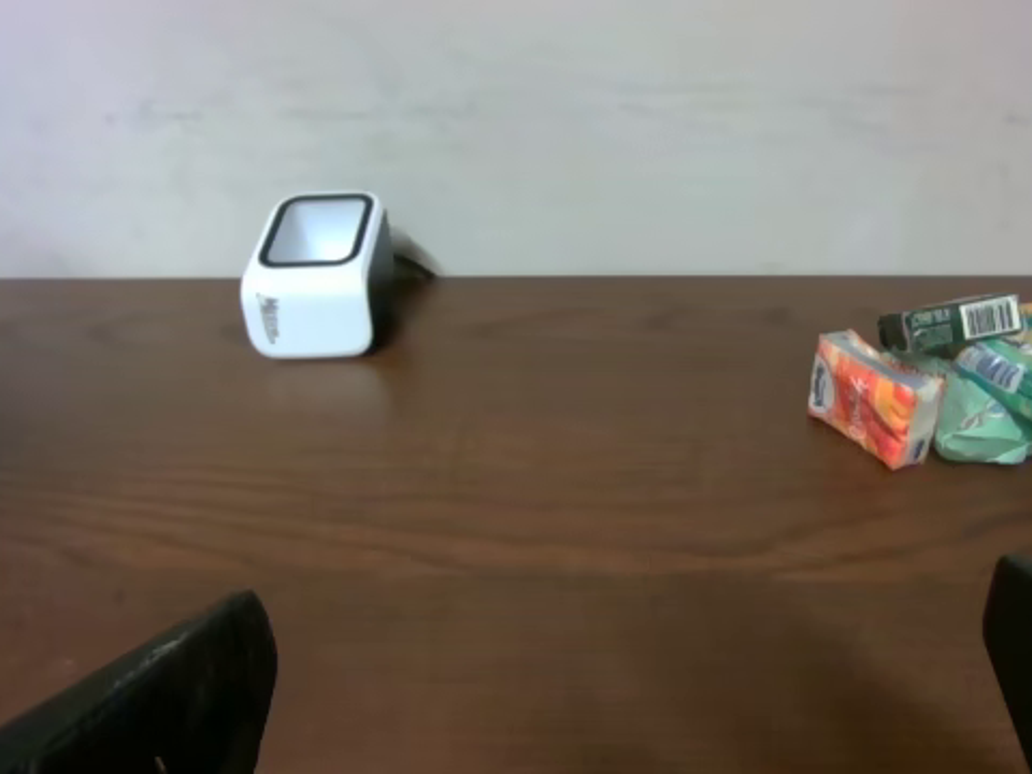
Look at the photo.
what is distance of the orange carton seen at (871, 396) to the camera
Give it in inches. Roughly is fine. Around 15 inches
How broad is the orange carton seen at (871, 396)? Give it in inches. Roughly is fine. Around 2 inches
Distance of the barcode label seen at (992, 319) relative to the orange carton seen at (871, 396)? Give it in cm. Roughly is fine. Around 9 centimeters
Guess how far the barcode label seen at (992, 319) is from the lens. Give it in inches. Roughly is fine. Around 15 inches
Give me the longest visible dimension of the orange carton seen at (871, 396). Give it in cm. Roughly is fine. Around 7 centimeters
